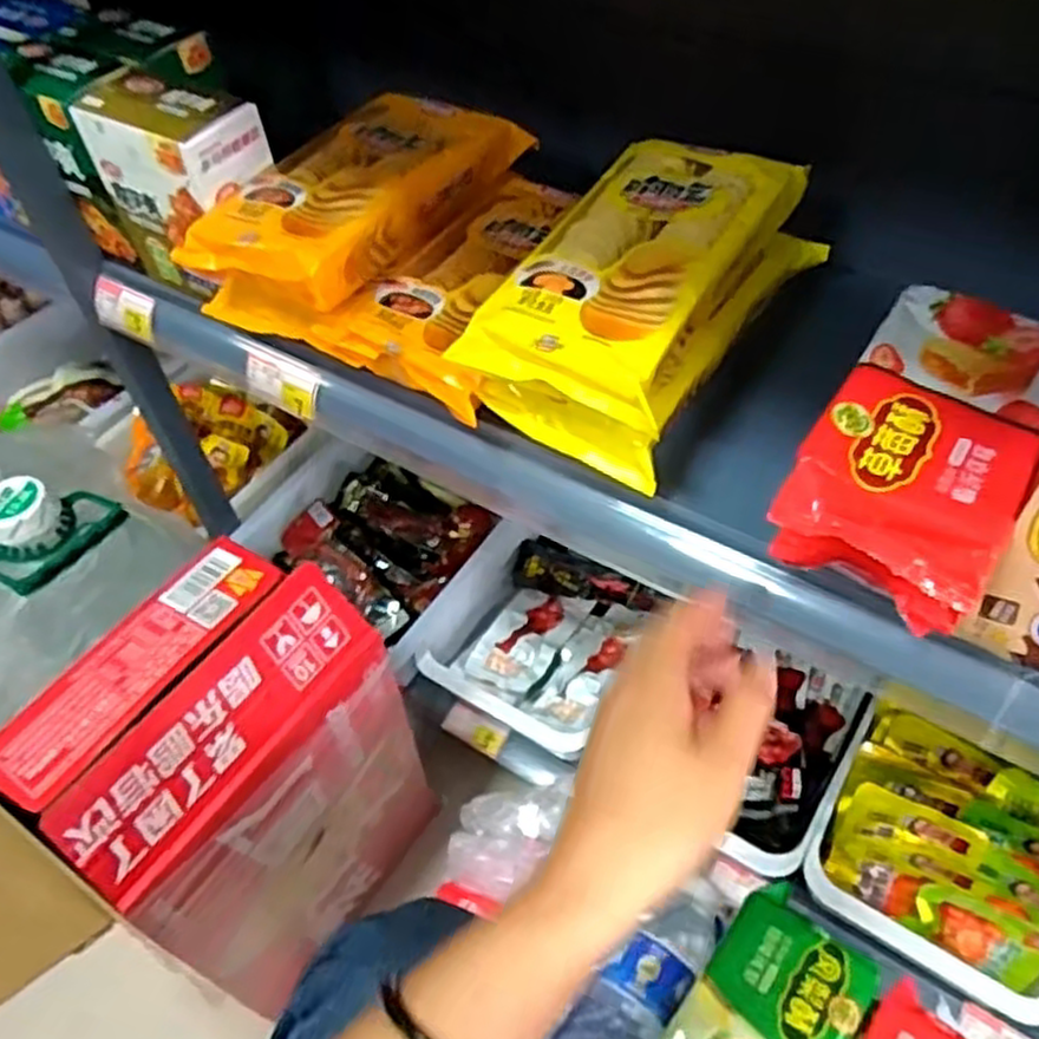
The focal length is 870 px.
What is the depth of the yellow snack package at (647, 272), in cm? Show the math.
Opposite edges: (447, 359), (806, 170)
Physical size ≈ 25.0 cm
Size in the image = √((806 - 447)² + (359 - 170)²) = 406 px
Distance = focal length · physical size / size in the image = 870 · 25.0 / 406 = 53.6 cm
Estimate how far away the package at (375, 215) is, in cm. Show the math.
Opposite edges: (223, 292), (492, 115)
Physical size ≈ 23.0 cm
Size in the image = √((492 - 223)² + (292 - 115)²) = 322 px
Distance = focal length · physical size / size in the image = 870 · 23.0 / 322 = 62.1 cm
